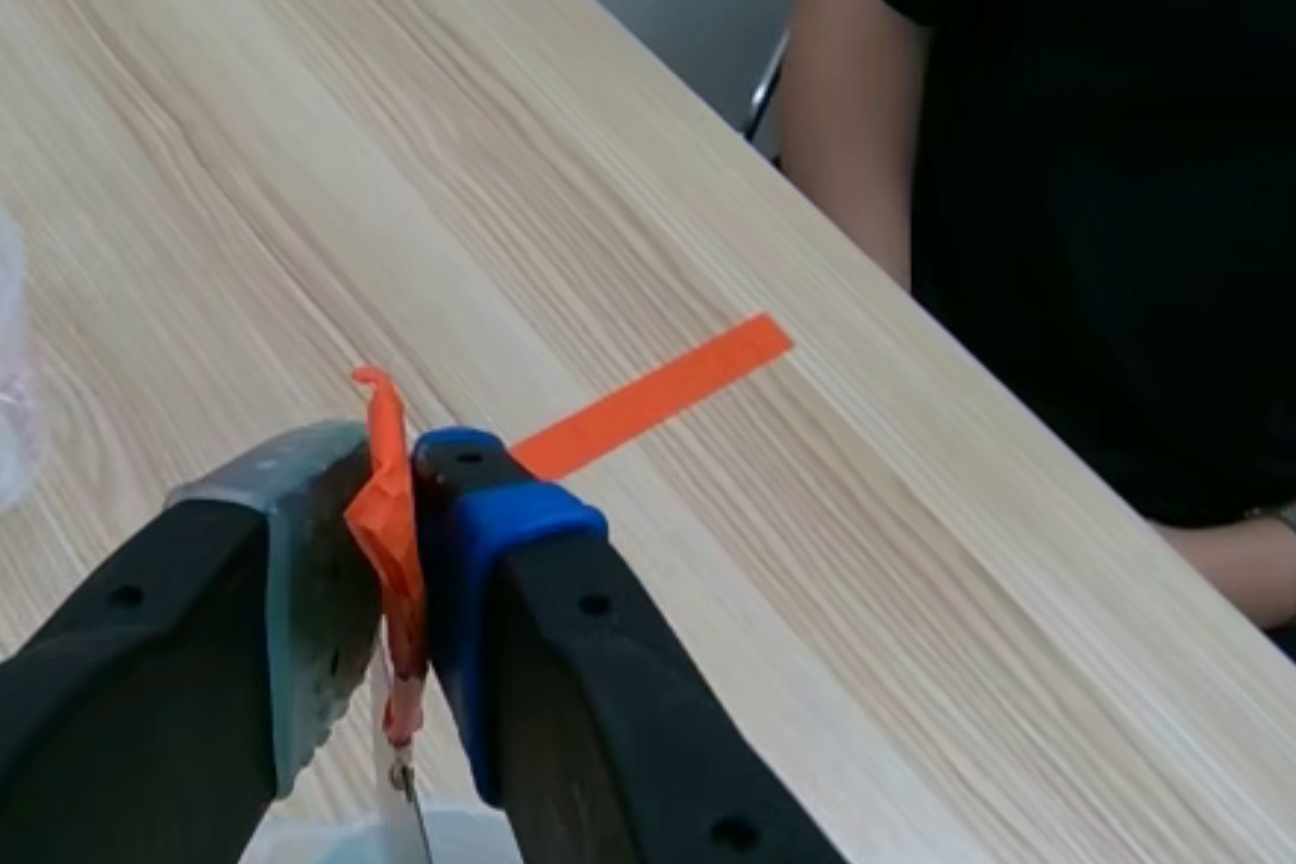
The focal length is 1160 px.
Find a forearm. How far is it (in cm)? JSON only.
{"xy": [856, 54], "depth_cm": 65.1}
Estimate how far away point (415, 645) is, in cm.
11.9
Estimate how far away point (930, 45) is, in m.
0.657
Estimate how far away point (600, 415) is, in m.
0.427
